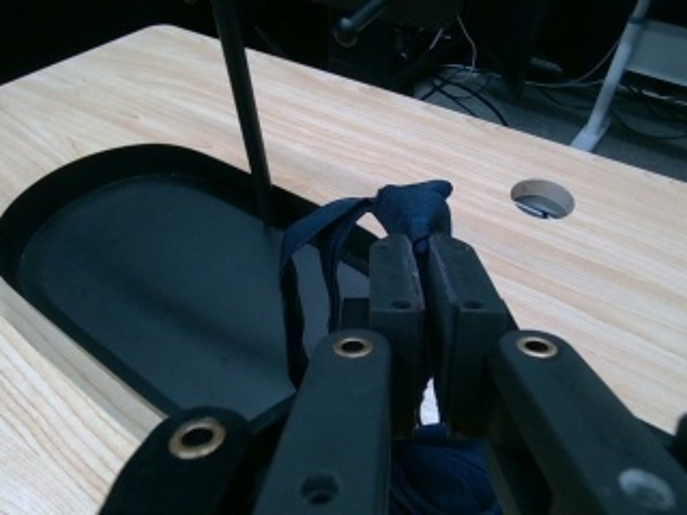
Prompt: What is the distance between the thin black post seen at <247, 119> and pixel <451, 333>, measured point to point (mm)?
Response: Somewhere around 235 millimeters.

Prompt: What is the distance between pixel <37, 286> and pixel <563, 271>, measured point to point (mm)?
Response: Somewhere around 348 millimeters.

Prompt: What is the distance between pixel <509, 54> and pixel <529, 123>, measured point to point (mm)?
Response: Somewhere around 238 millimeters.

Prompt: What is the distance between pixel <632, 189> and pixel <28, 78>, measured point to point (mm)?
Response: Somewhere around 615 millimeters.

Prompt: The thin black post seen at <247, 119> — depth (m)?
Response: Around 0.279 meters.

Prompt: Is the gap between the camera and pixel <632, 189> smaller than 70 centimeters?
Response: yep

